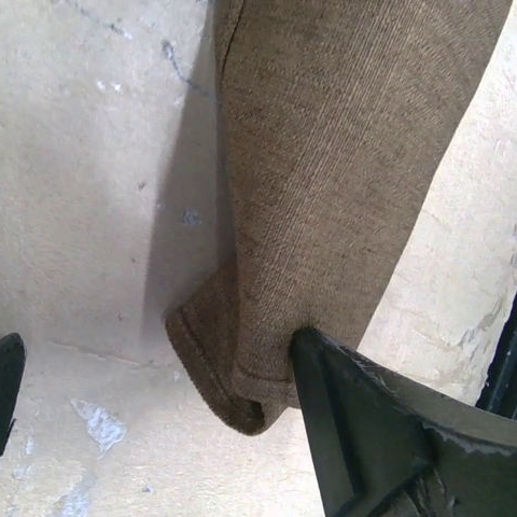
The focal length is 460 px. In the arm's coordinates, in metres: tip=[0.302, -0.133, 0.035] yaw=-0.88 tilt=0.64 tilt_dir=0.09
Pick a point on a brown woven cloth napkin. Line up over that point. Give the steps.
Brown woven cloth napkin: pixel (349, 74)
Spot straight below the gripper: (142, 311)
Offset right in the image ≈ 0.045 m
Offset up in the image ≈ 0.080 m
Image right, in the arm's axes = (cos(yaw), sin(yaw)) = (cos(-0.88), sin(-0.88)) = (0.637, -0.771)
Image up, in the arm's axes = (-sin(yaw), cos(yaw)) = (0.771, 0.637)
Move = offset right × image right + offset up × image up = 0.045 × (0.637, -0.771) + 0.080 × (0.771, 0.637) = (0.090, 0.016) m
Target = tip + move = (0.302, -0.133) + (0.090, 0.016) = (0.392, -0.117) m
Distance to move = √(0.090² + 0.016²) = 0.091 m
Lined up to begin with (within 0.02 m)? 0.091 ≥ 0.02, so no
